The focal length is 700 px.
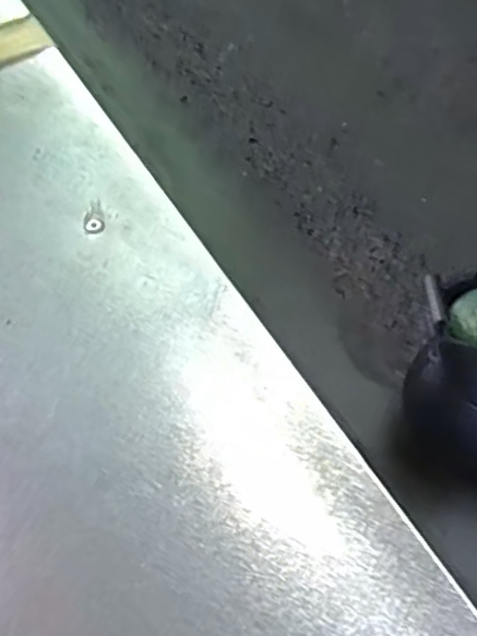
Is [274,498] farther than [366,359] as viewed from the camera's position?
No

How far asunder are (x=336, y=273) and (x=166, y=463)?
0.161 m

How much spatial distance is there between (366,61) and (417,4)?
7.0cm

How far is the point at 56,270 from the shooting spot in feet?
1.244

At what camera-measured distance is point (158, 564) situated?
0.979 ft

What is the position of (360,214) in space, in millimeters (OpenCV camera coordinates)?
(75, -63, 440)

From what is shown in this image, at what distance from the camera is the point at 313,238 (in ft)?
1.410

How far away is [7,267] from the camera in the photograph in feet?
1.256

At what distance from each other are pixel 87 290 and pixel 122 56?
0.711 feet

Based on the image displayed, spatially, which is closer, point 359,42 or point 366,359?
point 366,359

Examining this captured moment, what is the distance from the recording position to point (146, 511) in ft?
1.018

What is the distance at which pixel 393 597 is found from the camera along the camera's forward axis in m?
0.294

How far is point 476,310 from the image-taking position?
27.4 cm

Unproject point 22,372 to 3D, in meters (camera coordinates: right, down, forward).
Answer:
(-0.109, 0.028, 0.348)

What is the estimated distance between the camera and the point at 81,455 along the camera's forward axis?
32.4cm

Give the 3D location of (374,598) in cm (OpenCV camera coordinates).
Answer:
(5.7, 11.9, 29.4)

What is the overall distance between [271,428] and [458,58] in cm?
32.2

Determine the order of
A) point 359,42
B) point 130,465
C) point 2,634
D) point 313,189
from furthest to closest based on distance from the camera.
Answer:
point 359,42
point 313,189
point 130,465
point 2,634

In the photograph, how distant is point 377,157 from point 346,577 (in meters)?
0.270

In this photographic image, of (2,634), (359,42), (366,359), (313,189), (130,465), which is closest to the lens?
(2,634)

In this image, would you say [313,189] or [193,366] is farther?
[313,189]

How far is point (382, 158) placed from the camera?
1.501 ft

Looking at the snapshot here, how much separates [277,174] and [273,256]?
0.068 meters
